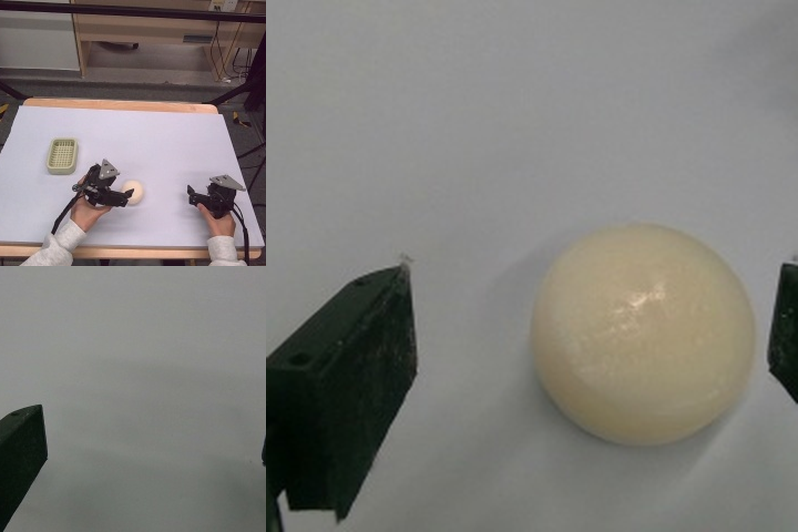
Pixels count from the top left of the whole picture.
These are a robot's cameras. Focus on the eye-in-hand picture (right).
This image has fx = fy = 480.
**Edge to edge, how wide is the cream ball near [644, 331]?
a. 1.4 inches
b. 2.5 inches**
b

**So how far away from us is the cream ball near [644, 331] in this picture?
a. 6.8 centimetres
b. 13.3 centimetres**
b

